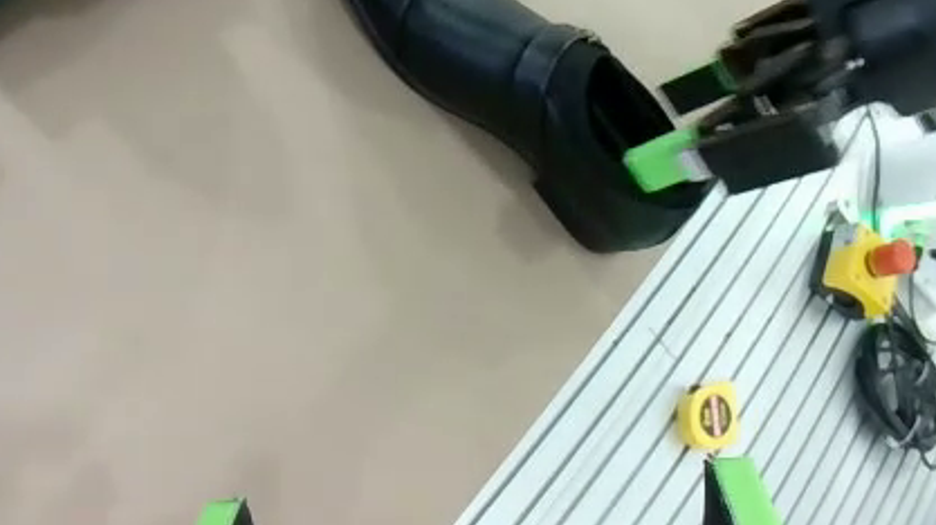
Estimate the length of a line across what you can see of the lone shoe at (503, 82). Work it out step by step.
Real size ≈ 7.9 cm
Endpoints: (467, 122), (557, 24)
Size in pixels = √((557 - 467)² + (122 - 24)²) = 133 px
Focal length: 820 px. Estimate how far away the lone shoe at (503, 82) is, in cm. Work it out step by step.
Depth = focal length · real size / size in pixels = 820 · 7.9 / 133 = 48.7 cm
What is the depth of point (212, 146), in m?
0.42
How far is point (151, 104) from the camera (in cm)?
41.1
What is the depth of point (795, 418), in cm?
78.9
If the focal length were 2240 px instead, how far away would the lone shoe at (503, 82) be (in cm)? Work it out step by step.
Depth = focal length · real size / size in pixels = 2240 · 7.9 / 133 = 133.1 cm
